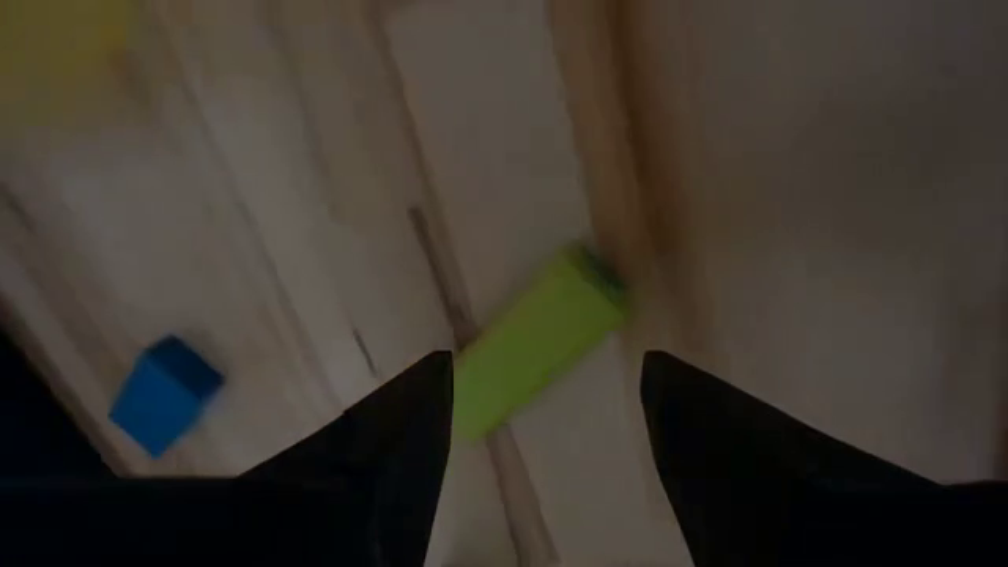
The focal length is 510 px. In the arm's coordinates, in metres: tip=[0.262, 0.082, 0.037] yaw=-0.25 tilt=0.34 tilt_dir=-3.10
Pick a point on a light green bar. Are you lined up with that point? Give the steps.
Light green bar: at (536, 337)
Going straight down, the gripper lands at: (580, 318)
Gap right in the image: about -0.013 m
Gap up in the image: about -0.007 m
Image right, in the arm's axes = (cos(yaw), sin(yaw)) = (cos(-0.25), sin(-0.25)) = (0.969, -0.247)
Image up, in the arm's axes = (-sin(yaw), cos(yaw)) = (0.247, 0.969)
Move = gap right * image right + gap up * image up = -0.013 * (0.969, -0.247) + (-0.007) * (0.247, 0.969) = (-0.014, -0.004) m
New position = tip + move = (0.262, 0.082) + (-0.014, -0.004) = (0.248, 0.078) m
Distance to move = sqrt((-0.014)^2 + (-0.004)^2) = 0.015 m
Lined up (within 0.02 m)? 0.015 < 0.02, so yes
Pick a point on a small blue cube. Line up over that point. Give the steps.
Small blue cube: at (163, 396)
Going straight down, the gripper lands at: (580, 318)
Gap right in the image: about -0.166 m
Gap up in the image: about -0.061 m
Image right, in the arm's axes = (cos(yaw), sin(yaw)) = (cos(-0.25), sin(-0.25)) = (0.969, -0.247)
Image up, in the arm's axes = (-sin(yaw), cos(yaw)) = (0.247, 0.969)
Move = gap right * image right + gap up * image up = -0.166 * (0.969, -0.247) + (-0.061) * (0.247, 0.969) = (-0.176, -0.018) m
New position = tip + move = (0.262, 0.082) + (-0.176, -0.018) = (0.086, 0.064) m
Distance to move = sqrt((-0.176)^2 + (-0.018)^2) = 0.177 m
Already lined up (within 0.02 m)? 0.177 >= 0.02, so no
